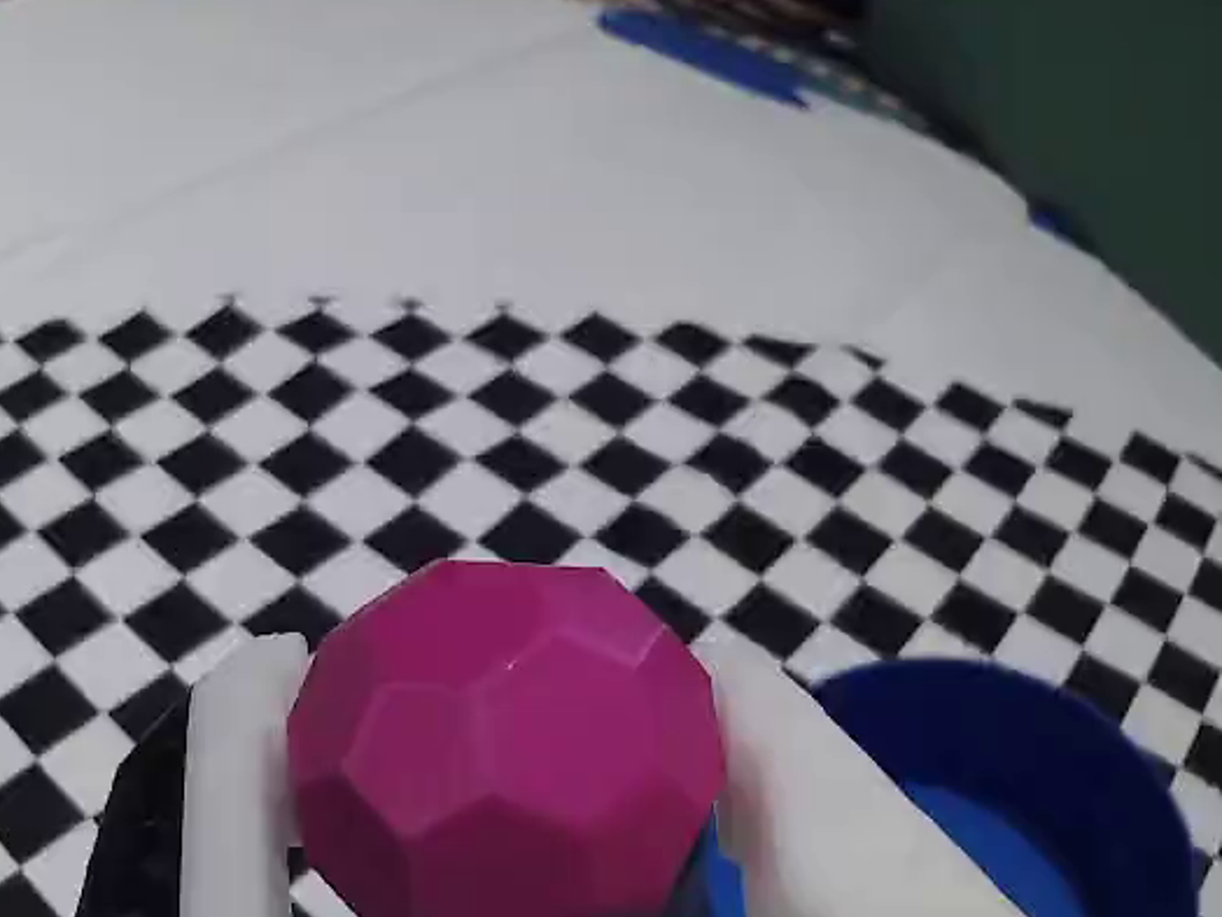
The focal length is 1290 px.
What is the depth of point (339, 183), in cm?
43.6
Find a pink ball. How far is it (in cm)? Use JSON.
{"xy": [509, 754], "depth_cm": 9.1}
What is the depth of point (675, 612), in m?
0.301
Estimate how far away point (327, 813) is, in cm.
9.6
